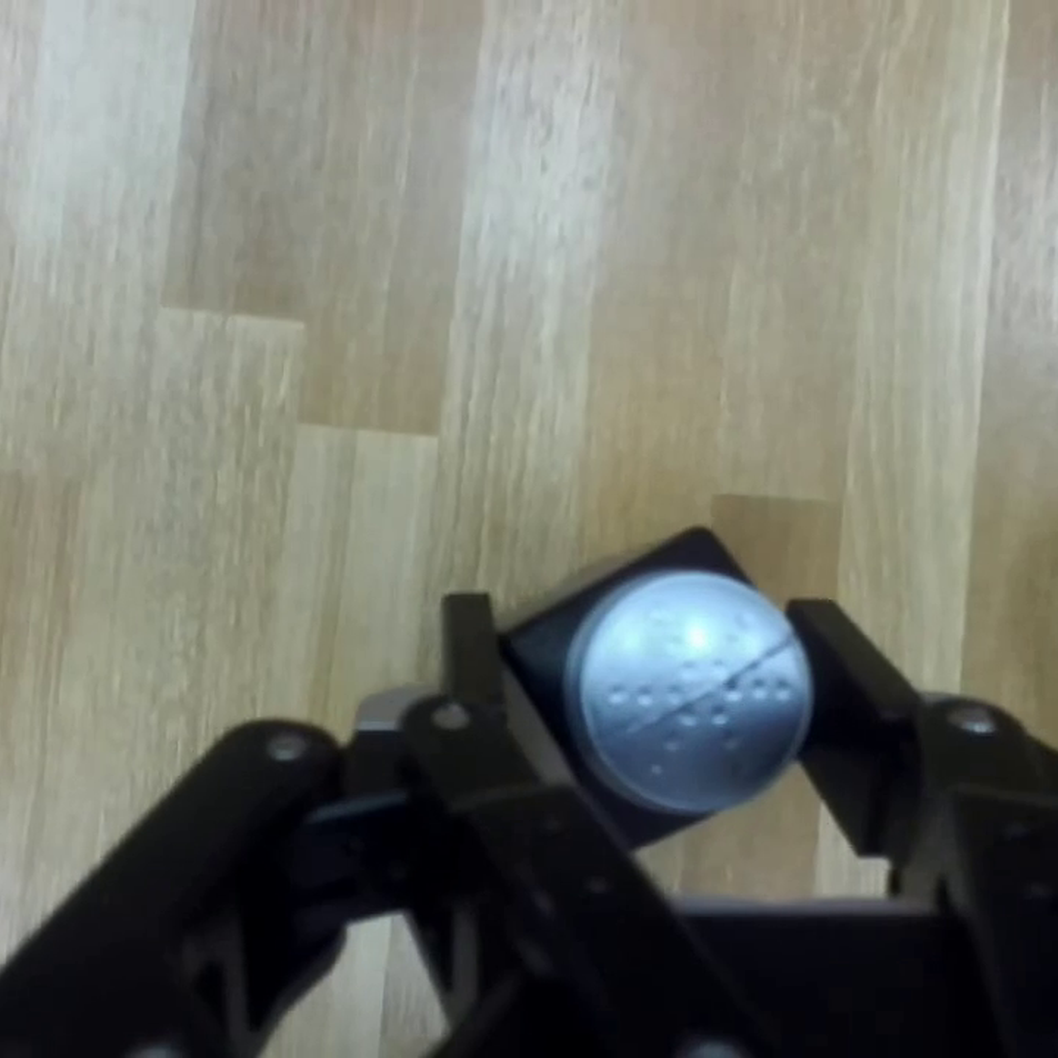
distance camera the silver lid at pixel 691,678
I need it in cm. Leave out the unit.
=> 14.2
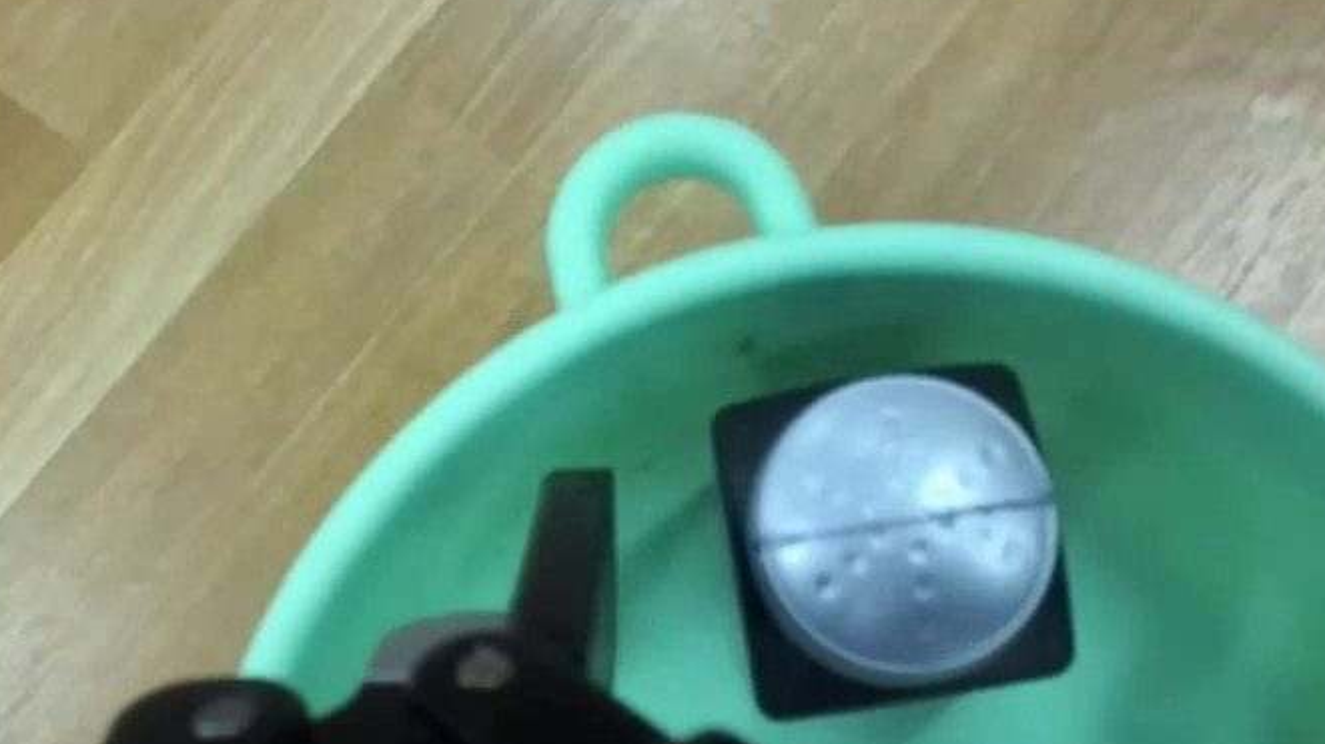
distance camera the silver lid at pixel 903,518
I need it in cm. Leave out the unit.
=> 15.9
